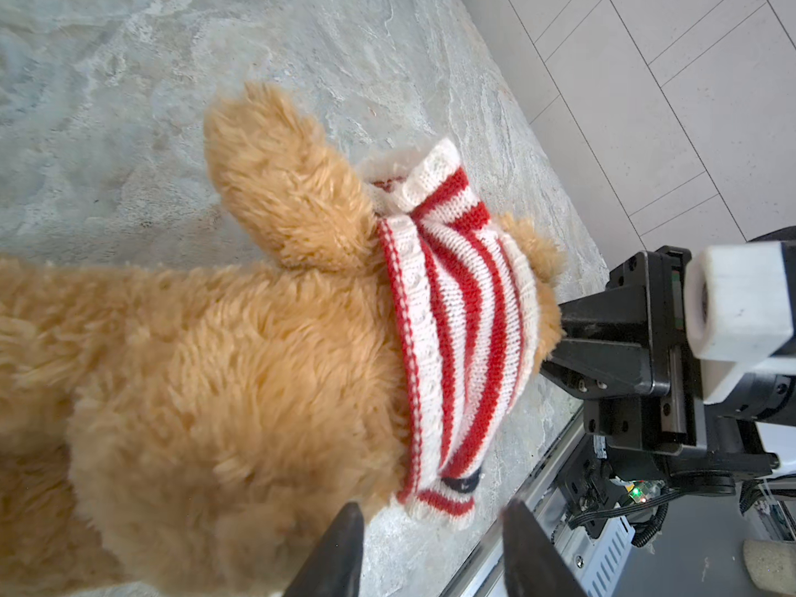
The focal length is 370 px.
**After a 90-degree counterclockwise rotation of the image, is the teddy bear positioned above or below the knit?**
below

**If the teddy bear is struck on the side facing toward the knit, which way does it get knocked from the camera's view, left or right?**
left

**Suppose the image is a map with north at the bottom. Is the knit north of the teddy bear?**
no

**With y measured upward from the image's bottom edge, is the y of the teddy bear greater than the y of the knit?**
no

